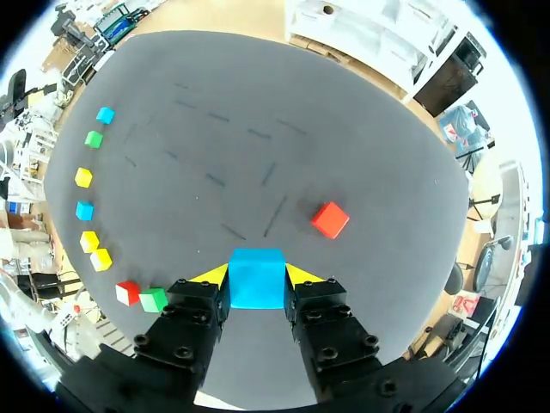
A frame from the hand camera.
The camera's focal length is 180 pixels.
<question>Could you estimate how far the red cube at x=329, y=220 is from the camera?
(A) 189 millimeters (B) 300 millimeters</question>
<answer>A</answer>
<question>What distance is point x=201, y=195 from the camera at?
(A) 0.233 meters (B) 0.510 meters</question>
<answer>A</answer>
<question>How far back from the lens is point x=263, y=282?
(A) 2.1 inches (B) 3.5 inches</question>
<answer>B</answer>
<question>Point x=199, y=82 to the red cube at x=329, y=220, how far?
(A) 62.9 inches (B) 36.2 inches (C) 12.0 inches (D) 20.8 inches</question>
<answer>C</answer>
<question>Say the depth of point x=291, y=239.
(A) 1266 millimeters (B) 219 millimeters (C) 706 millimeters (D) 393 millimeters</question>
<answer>B</answer>
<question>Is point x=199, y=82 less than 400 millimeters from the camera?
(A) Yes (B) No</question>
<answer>A</answer>
